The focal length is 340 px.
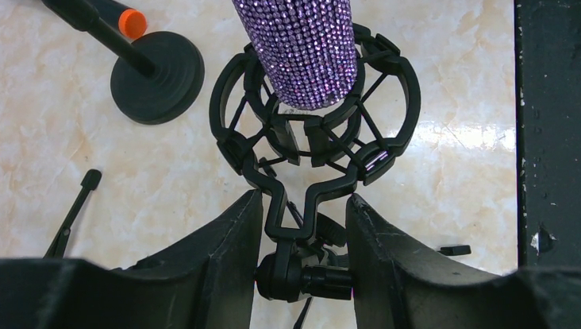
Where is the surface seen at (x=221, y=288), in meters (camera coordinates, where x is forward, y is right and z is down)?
(0.076, -0.015, 0.027)

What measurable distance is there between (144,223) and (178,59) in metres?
0.178

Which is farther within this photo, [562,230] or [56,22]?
[56,22]

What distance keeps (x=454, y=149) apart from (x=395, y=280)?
27.4 centimetres

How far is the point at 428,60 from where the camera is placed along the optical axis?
0.329 meters

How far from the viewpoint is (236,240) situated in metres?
0.095

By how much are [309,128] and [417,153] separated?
19.5 cm

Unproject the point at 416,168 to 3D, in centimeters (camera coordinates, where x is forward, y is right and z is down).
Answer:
(30.9, 11.5, 0.3)

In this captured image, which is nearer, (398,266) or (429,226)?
(398,266)

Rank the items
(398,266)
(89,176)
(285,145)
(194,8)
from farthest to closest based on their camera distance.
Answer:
1. (194,8)
2. (89,176)
3. (285,145)
4. (398,266)

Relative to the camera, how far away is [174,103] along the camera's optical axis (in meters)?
0.366

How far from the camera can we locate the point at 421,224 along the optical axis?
0.297 meters

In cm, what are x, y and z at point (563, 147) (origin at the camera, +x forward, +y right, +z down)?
(28.2, 23.3, -1.5)

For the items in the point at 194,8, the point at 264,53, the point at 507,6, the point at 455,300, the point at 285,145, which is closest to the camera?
the point at 455,300

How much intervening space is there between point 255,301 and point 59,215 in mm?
241

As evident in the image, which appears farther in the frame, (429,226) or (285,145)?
(429,226)

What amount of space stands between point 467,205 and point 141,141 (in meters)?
0.334

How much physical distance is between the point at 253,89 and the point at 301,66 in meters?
0.042

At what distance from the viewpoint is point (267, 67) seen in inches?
4.96

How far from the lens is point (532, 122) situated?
11.56 inches

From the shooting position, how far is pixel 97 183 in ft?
1.233

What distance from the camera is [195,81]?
369 mm

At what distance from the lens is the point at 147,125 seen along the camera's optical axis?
0.383 m
